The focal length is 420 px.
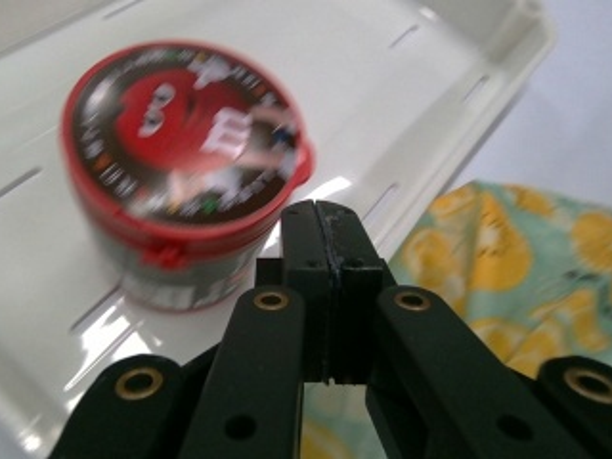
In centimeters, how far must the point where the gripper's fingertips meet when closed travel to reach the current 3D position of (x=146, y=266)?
4.6

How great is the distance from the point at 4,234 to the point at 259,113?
0.391ft

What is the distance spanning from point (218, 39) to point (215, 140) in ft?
0.49

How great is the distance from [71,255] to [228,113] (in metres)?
0.10

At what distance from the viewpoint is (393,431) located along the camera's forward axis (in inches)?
2.82

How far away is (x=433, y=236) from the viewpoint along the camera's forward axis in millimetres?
162

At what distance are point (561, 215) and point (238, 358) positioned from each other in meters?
0.17

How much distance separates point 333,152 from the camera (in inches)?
8.47

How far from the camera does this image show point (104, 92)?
10.4 centimetres

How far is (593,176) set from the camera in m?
0.26

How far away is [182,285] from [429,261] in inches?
3.39

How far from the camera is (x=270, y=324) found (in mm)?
68

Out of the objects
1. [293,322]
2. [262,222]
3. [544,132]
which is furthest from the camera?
[544,132]

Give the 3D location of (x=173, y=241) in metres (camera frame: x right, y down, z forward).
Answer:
(-0.032, 0.003, 0.098)

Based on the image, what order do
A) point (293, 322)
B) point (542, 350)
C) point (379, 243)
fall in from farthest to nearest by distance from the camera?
1. point (379, 243)
2. point (542, 350)
3. point (293, 322)

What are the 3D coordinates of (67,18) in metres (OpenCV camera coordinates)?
(-0.125, -0.111, 0.206)

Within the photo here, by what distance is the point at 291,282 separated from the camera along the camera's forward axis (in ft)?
0.27

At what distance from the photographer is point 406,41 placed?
26.7 cm

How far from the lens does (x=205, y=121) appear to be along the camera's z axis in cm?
10.9

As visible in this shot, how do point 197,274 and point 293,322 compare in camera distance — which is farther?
point 197,274

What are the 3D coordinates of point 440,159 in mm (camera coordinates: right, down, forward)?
(72, -38, 231)

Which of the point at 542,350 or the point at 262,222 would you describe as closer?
the point at 262,222

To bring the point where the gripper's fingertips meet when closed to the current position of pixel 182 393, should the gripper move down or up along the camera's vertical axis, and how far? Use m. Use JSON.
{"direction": "down", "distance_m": 0.021}

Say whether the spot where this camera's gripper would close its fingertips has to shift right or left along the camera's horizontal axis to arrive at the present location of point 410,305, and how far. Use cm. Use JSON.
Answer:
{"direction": "right", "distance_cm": 1.8}

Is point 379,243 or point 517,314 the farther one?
point 379,243

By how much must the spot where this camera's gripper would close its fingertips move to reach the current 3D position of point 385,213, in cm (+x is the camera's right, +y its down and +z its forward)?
(3.7, -1.0, 9.5)

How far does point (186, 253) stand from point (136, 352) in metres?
0.07
